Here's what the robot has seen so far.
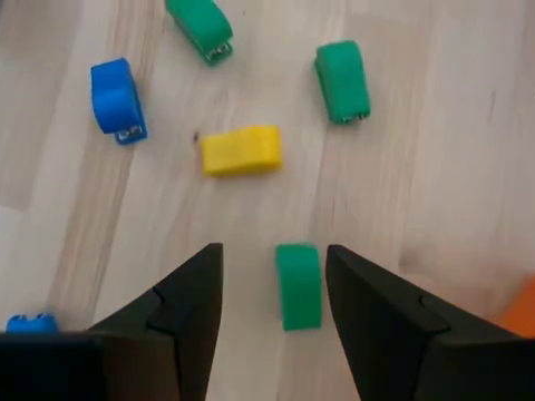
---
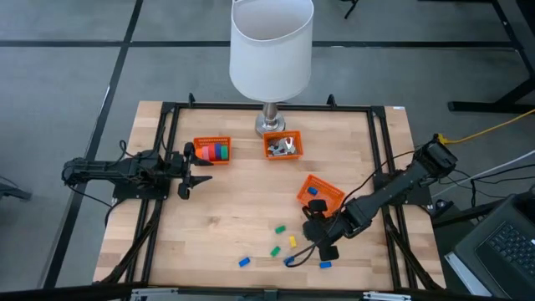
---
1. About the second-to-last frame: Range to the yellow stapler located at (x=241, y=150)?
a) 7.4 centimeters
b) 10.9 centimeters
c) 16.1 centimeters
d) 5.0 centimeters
c
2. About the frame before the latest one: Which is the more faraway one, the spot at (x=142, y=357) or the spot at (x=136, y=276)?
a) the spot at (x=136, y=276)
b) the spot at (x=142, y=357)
a
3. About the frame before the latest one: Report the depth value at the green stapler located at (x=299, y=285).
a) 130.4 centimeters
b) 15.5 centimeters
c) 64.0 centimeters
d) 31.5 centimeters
b
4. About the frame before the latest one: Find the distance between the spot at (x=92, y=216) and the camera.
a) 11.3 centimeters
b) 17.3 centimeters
b
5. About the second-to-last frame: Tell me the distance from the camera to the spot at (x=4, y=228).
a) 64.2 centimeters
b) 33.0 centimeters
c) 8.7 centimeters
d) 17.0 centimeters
d
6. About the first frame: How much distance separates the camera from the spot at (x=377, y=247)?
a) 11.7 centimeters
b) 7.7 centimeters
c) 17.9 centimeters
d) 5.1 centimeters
c
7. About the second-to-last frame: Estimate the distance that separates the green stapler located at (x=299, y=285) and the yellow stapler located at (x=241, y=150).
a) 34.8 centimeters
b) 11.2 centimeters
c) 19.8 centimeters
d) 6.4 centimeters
d
